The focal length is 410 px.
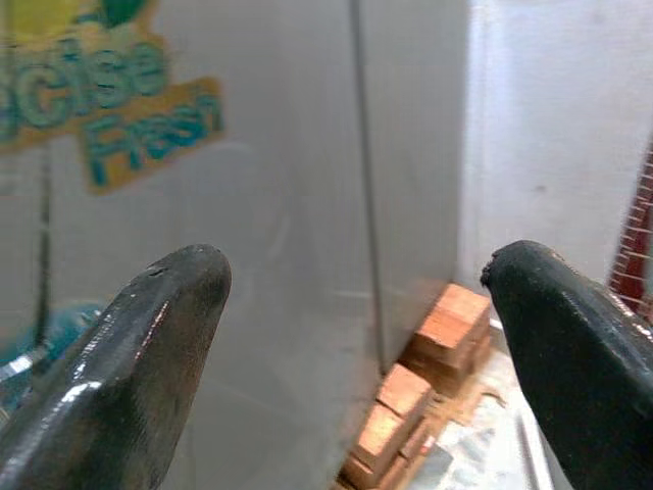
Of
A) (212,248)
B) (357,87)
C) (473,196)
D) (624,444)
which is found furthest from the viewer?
(473,196)

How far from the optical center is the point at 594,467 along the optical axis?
2.61 inches

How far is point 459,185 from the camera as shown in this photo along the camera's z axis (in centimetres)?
90.3

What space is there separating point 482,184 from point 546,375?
35.14 inches

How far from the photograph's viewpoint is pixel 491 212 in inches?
36.18

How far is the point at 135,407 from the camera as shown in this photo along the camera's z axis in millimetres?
61

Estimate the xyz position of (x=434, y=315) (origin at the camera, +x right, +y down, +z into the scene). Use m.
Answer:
(0.252, 0.173, 0.950)

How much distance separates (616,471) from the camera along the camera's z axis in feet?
0.204

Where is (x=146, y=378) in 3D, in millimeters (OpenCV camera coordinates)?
(-28, 21, 64)

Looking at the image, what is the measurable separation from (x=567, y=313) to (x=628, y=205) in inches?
33.56

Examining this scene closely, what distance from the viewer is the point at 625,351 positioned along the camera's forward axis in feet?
0.201

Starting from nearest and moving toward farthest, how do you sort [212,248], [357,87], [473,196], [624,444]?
[624,444]
[212,248]
[357,87]
[473,196]

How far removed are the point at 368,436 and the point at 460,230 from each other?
1.665 ft

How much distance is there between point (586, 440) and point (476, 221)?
3.079ft

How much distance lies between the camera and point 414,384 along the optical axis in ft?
2.730

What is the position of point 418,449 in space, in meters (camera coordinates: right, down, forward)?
(0.203, 0.451, 0.884)

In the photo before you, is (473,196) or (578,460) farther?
(473,196)

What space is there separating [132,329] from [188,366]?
0.055 feet

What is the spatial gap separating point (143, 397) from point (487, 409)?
1.062 meters

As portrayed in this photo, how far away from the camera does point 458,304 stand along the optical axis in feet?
3.192

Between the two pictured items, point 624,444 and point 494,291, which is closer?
point 624,444

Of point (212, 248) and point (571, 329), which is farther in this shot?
point (212, 248)

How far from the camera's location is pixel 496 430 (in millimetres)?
924
